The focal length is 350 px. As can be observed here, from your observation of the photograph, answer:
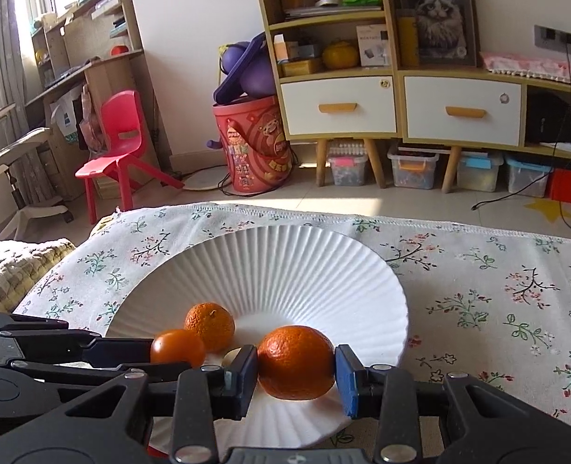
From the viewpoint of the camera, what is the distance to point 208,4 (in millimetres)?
1189

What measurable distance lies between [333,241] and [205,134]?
4.649 ft

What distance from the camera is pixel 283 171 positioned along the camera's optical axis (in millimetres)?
1274

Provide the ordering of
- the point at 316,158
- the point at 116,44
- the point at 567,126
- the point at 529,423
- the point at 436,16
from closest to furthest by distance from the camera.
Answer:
1. the point at 529,423
2. the point at 567,126
3. the point at 436,16
4. the point at 316,158
5. the point at 116,44

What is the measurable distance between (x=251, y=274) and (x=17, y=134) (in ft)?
6.704

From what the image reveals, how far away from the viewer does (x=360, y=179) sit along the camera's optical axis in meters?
1.159

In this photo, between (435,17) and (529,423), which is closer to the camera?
(529,423)

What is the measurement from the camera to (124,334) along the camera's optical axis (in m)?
0.222

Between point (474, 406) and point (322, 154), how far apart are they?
113.9cm

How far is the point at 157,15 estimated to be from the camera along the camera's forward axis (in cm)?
128.7

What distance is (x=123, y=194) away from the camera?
120.1 cm

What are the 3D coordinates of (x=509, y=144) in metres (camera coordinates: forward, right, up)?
(0.854, 0.653, 0.280)

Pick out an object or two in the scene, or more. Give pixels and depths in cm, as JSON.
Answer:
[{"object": "larger mandarin", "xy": [296, 361], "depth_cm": 12.9}]

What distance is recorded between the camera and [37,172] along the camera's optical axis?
161.7cm

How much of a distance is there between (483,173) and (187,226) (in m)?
0.971

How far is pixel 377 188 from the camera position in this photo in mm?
1142

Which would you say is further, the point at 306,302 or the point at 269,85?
the point at 269,85

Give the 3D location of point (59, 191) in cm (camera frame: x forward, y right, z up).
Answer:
(173.2, -132.6, 27.4)
